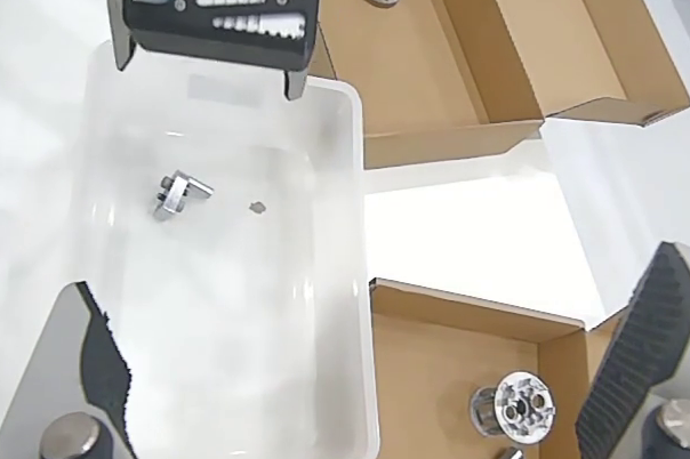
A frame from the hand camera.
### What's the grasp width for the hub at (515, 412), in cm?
6.9 cm.

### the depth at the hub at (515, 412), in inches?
17.6 in.

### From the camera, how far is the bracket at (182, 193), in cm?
44.8 cm.

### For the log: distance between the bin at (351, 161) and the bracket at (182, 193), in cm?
14.0 cm.

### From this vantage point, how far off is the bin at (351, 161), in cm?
43.3 cm.

